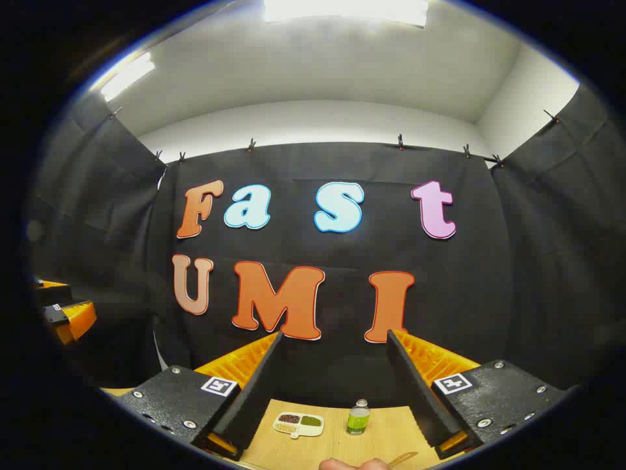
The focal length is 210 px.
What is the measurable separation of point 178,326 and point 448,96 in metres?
3.154

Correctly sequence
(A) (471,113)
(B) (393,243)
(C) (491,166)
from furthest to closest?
(A) (471,113) → (C) (491,166) → (B) (393,243)

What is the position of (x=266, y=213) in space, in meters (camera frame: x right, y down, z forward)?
(-0.190, -0.097, 0.826)

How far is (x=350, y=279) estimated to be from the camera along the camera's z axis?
69.4 cm

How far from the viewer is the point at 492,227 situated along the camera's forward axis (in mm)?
648

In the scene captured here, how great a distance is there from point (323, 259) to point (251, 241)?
0.299 m

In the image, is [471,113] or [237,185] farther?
[471,113]

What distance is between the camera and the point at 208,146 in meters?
1.623

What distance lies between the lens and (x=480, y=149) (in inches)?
61.45

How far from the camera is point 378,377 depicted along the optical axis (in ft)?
1.809

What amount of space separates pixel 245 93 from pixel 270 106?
33.6cm

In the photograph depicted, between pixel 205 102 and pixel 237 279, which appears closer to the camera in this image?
pixel 237 279

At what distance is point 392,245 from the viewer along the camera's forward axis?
0.710 m

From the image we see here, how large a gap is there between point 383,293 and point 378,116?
1.952 metres

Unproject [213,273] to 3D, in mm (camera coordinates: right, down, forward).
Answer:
(-423, 178, 796)

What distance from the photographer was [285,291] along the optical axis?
722 millimetres

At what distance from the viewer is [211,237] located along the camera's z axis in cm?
84.5

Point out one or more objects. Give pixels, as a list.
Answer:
- little green bottle (359, 418)
